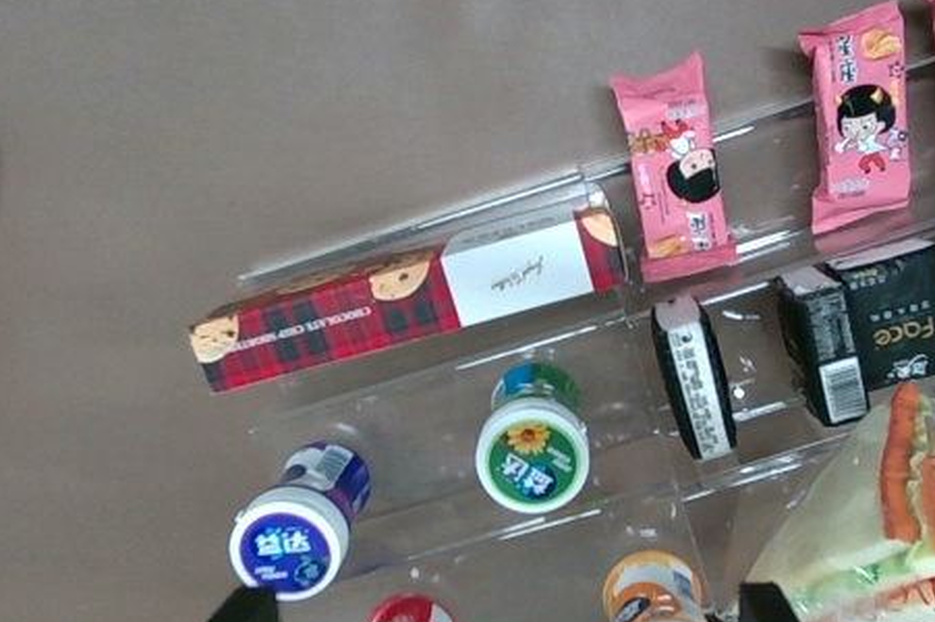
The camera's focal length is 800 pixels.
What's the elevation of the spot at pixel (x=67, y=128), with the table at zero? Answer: 0.0 cm
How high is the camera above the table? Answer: 53.2 cm
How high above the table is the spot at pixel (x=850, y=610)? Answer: 22.0 cm
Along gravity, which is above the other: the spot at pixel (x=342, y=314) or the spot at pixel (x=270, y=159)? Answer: the spot at pixel (x=342, y=314)
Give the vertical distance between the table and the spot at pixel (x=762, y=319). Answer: 3.4 cm
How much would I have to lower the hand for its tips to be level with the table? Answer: 39.2 cm
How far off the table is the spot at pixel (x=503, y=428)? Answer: 17.2 cm
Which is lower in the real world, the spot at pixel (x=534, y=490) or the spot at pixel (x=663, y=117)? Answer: the spot at pixel (x=663, y=117)
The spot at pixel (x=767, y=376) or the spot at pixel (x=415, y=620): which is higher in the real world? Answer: the spot at pixel (x=415, y=620)
